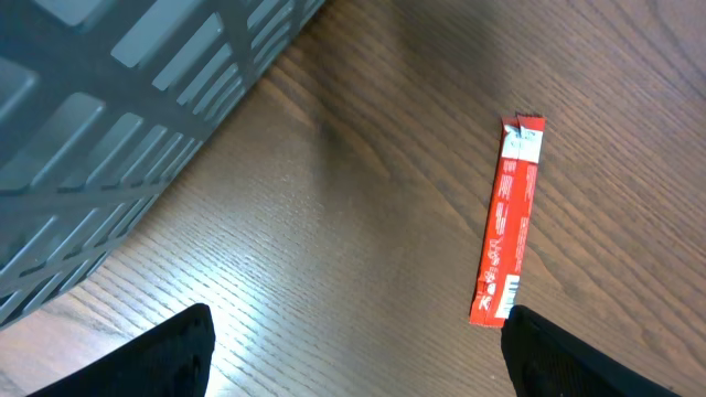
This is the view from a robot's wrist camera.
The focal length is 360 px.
40 mm of clearance, enough for the thin red packet? Return JSON.
=> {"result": true}
what depth is the white barcode strip at
Measure in mm. Roughly is fine. Return JSON.
=> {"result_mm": 259}
In the real world, how long is the thin red packet, in mm? Roughly is fine. Return JSON.
=> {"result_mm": 157}
